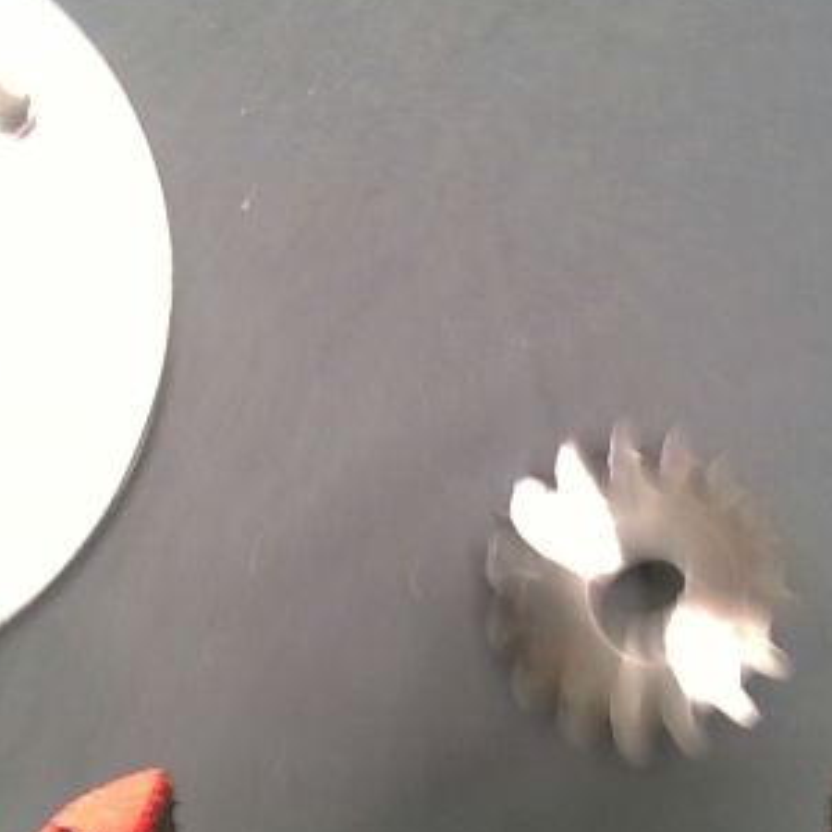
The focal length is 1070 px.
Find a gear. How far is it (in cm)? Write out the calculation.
Position in the image: (639, 572)
Endpoints: (637, 445), (637, 761)
Apparent size = 761 − 445 = 316 px
Real size ≈ 5.9 cm
Depth = focal length × real size / apparent size = 1070 × 5.9 / 316 = 20.0 cm
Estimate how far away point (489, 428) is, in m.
0.195
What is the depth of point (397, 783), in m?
0.199
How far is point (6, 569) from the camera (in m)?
0.188
